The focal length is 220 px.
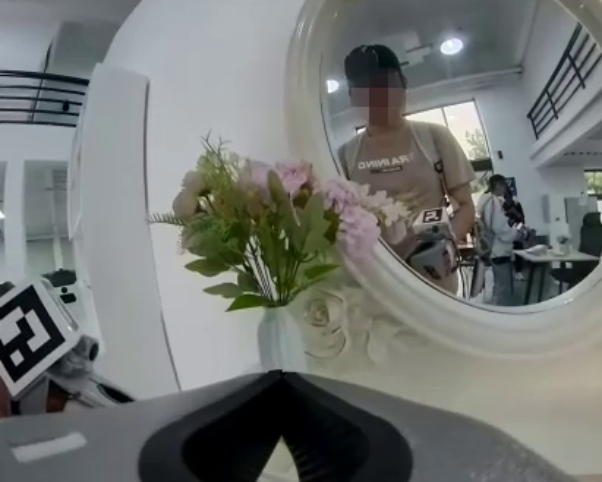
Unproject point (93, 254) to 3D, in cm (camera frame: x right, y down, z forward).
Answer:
(-69.3, 2.6, 56.4)

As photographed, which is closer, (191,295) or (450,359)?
(450,359)

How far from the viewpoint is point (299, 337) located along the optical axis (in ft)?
0.84

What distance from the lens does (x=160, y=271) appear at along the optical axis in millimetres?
733

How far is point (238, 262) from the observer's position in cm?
25.7

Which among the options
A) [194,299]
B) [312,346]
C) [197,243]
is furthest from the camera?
[194,299]

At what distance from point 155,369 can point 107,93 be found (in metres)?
1.14

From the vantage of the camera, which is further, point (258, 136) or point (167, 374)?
point (167, 374)

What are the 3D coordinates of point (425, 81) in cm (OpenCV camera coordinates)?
(17.6, -22.7, 26.2)

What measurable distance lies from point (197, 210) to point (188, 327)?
0.58 m

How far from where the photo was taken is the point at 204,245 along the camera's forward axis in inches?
9.42

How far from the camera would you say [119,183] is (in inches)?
26.21

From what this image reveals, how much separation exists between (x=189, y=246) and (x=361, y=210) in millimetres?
190

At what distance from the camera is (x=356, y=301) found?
287 millimetres

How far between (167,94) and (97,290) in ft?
2.41

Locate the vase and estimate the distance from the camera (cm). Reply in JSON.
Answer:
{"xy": [280, 336], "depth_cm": 24.2}

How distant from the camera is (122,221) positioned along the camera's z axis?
0.67 meters

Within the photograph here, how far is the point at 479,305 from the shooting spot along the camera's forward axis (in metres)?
0.21
